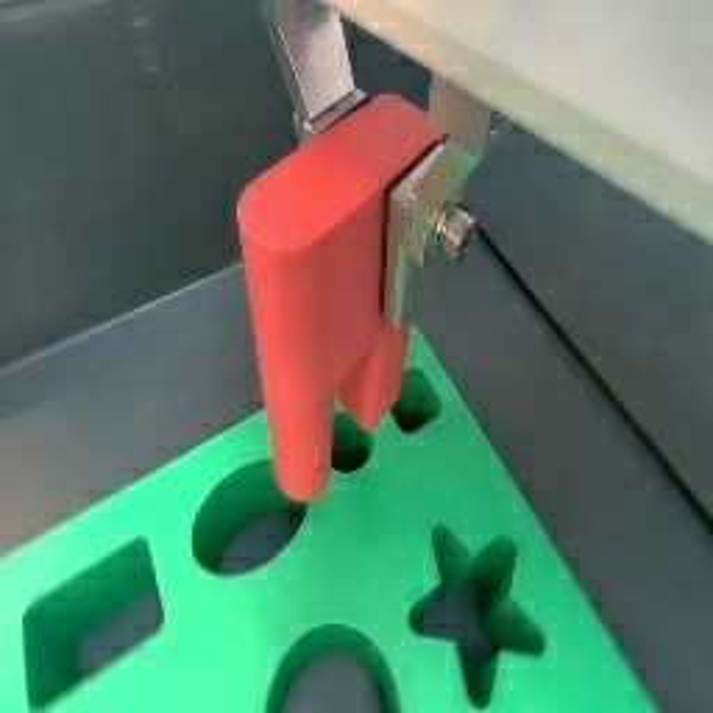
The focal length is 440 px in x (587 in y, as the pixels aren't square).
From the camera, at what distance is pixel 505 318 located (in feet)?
1.074

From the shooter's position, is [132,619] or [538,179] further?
[538,179]

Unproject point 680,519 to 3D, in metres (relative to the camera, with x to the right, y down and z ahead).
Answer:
(0.199, 0.073, 0.258)

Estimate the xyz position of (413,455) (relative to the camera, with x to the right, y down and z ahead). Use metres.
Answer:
(0.033, 0.037, 0.218)

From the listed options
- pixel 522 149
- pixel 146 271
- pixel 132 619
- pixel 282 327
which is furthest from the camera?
pixel 522 149

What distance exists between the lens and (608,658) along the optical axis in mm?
178

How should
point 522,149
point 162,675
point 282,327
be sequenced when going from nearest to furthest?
1. point 282,327
2. point 162,675
3. point 522,149

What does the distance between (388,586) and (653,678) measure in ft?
0.487

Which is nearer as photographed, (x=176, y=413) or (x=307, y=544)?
(x=307, y=544)

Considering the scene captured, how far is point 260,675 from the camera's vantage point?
0.172 m

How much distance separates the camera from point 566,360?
1.018 feet

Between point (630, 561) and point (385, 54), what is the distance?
0.306m

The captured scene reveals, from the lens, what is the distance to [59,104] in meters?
0.255

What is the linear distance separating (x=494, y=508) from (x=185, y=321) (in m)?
0.233

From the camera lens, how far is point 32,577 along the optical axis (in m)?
0.187

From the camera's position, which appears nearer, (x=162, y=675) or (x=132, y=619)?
(x=162, y=675)

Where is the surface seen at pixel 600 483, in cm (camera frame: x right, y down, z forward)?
(15.6, 5.9, 26.7)

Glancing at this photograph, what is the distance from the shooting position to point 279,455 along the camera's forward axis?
15.2cm

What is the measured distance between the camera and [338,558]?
0.194 m

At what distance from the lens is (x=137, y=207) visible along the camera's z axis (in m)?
0.298

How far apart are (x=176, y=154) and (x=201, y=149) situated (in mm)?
17

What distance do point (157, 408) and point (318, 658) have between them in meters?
0.159

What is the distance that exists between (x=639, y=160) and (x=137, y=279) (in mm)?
322
